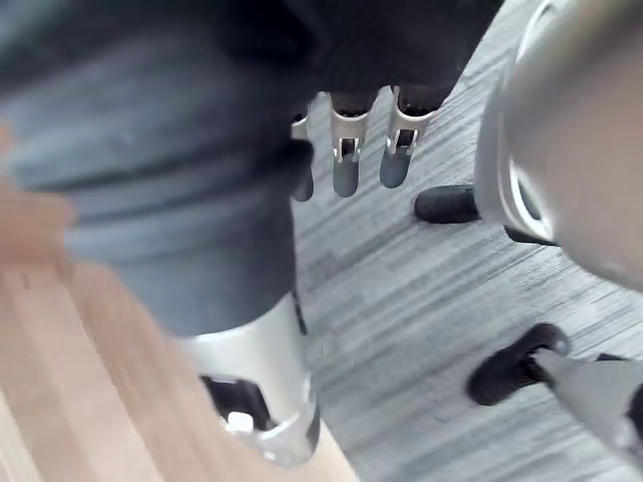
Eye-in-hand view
What's the depth of the surface at (594,75) in this frame? (in cm) Number only.
11.6
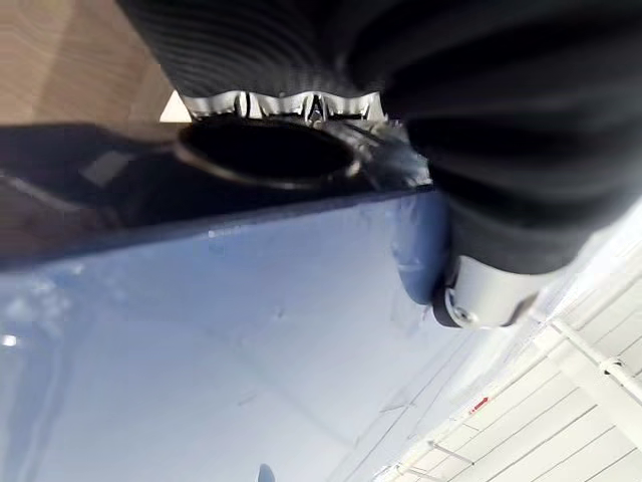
What's the depth of the surface at (433,261) in this frame? (in cm) Number only.
8.1
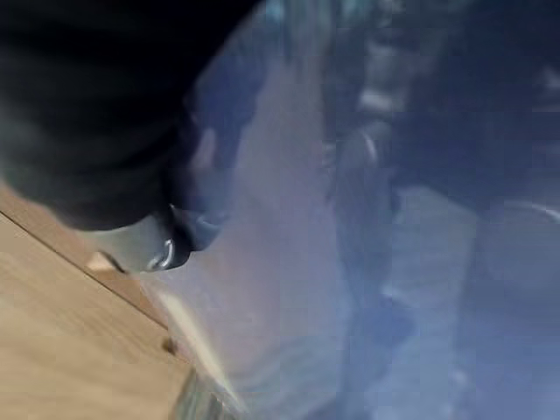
What's the depth of the surface at (401,400) in this frame? (in cm) Number only.
12.6
